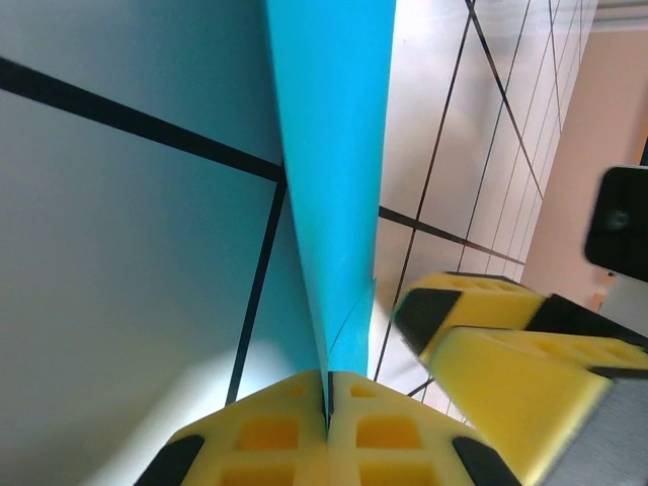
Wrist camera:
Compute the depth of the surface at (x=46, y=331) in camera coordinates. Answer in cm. ~6.3 cm
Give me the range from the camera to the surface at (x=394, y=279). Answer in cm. ~18.0 cm
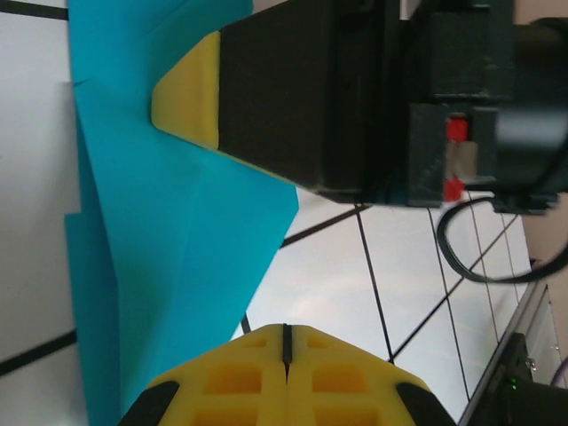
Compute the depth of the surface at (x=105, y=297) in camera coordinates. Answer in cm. ~11.3 cm
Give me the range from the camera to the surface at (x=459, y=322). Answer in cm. ~31.0 cm
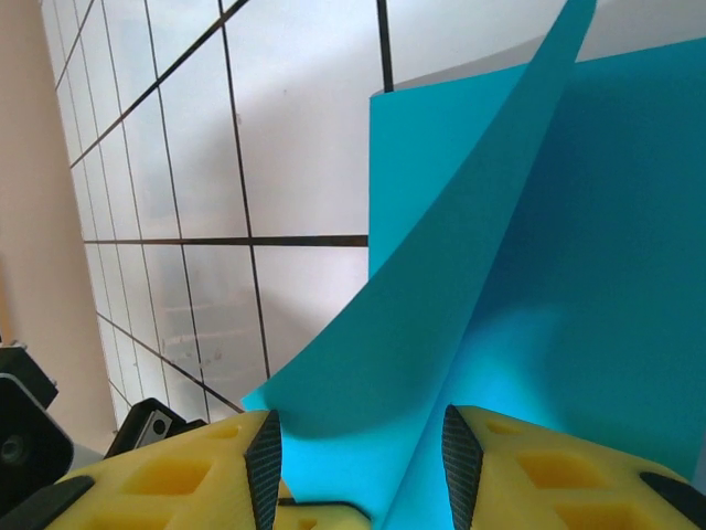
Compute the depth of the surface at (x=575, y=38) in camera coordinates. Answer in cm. ~6.5 cm
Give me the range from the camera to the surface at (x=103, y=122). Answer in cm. ~39.8 cm
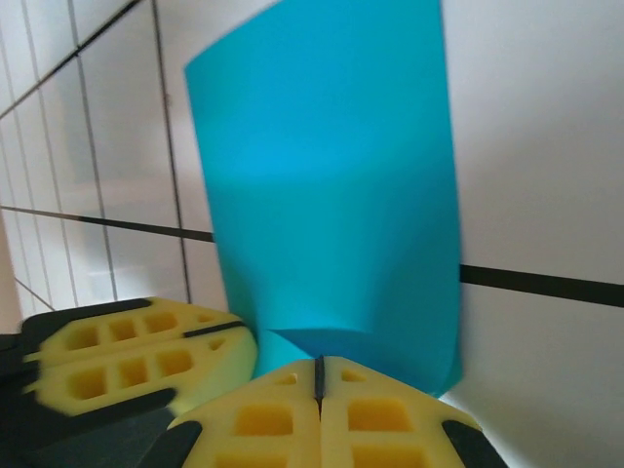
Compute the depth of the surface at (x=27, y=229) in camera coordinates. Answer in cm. ~41.5 cm
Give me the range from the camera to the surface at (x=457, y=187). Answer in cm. ~8.1 cm
